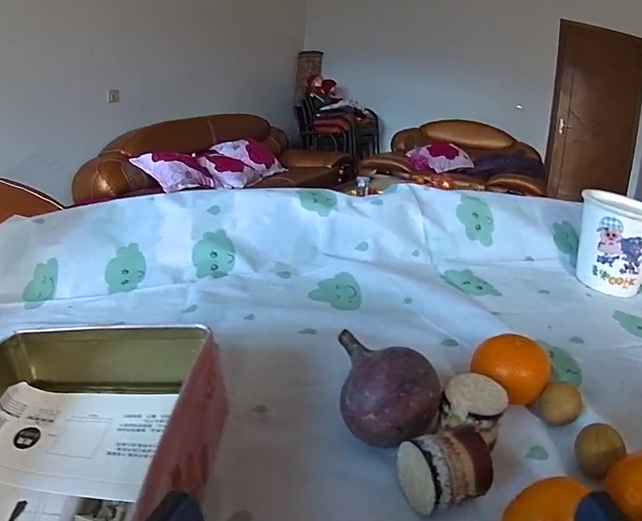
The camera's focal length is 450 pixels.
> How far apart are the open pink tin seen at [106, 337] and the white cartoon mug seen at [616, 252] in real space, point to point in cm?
Approximately 44.4 centimetres.
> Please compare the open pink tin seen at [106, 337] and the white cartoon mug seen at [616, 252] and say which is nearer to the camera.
The open pink tin.
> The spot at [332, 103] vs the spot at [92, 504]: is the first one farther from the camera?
Yes.
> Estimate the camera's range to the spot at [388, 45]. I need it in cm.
Approximately 428.0 centimetres.
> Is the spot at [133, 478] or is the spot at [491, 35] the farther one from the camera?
The spot at [491, 35].
